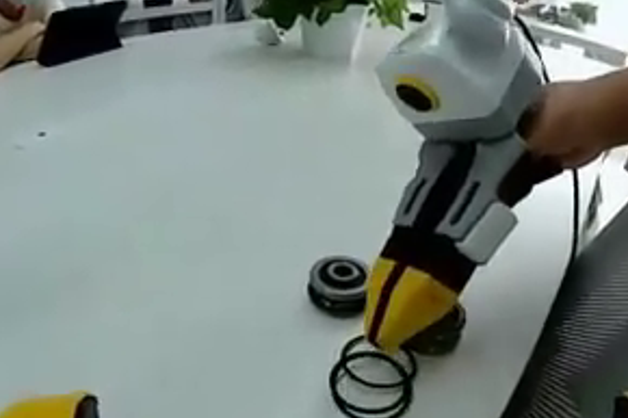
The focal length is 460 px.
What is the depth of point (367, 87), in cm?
79.4
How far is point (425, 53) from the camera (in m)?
0.22
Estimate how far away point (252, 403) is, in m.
0.22
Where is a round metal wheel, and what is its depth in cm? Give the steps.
Position in the image: (341, 284)
Opposite edges: (336, 256), (336, 315)
Size in the image = 315 - 256 = 59 px
Real size ≈ 3.9 cm
Depth = focal length * real size / size in the image = 460 * 3.9 / 59 = 30.4 cm
